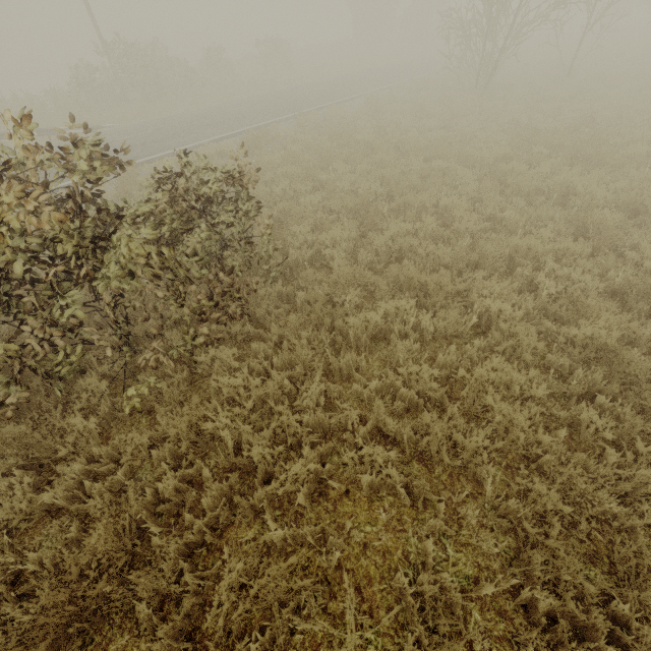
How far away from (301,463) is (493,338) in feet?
9.75

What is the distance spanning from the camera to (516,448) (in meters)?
3.54

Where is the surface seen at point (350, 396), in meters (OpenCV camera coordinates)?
(0.32, 0.91, 4.19)

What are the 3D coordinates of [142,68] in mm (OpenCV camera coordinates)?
(-11412, -16052, 20344)

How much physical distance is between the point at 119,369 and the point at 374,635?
4.10 m

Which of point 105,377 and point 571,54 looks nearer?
point 105,377

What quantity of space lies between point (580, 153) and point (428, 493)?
10.1 metres

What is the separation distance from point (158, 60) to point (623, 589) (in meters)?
33.8

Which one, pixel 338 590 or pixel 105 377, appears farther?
pixel 105 377

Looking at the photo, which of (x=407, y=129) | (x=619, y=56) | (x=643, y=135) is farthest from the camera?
(x=619, y=56)

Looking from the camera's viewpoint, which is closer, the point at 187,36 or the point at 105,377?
the point at 105,377

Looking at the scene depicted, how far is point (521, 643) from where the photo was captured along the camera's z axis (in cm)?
245

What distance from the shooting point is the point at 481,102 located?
14047 mm

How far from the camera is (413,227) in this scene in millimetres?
6879

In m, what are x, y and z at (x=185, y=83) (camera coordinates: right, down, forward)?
(-9.98, -17.24, 23.23)

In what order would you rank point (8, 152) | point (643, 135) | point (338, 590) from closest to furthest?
point (338, 590) < point (8, 152) < point (643, 135)

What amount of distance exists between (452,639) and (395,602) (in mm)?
456

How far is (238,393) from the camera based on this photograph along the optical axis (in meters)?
4.20

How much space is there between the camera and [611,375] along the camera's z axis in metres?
3.79

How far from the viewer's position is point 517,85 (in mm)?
16844

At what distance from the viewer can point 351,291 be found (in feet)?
16.7
